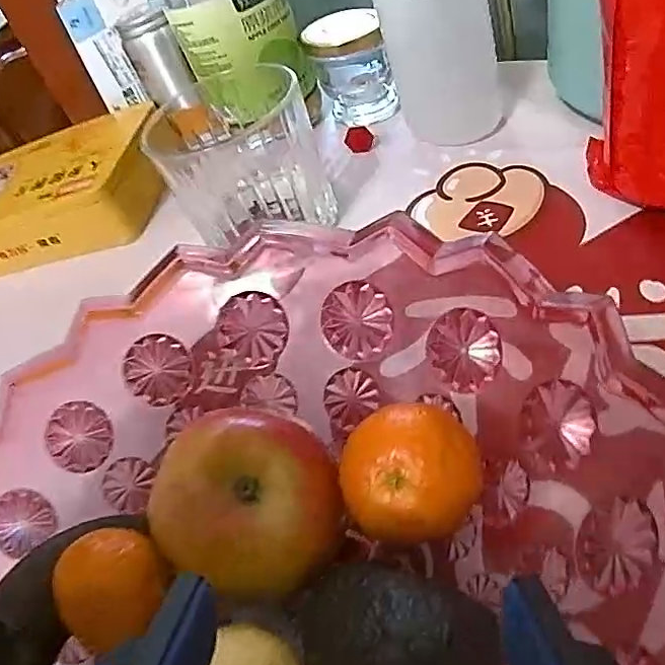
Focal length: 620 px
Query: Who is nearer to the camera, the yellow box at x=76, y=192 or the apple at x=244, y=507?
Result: Pretty sure it's the apple.
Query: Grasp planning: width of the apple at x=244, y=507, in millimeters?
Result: About 62 mm, judging by the image.
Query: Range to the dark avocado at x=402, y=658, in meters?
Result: Maybe 0.149 m.
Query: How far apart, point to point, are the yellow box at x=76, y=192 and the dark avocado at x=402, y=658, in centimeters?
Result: Estimated: 33.7 cm.
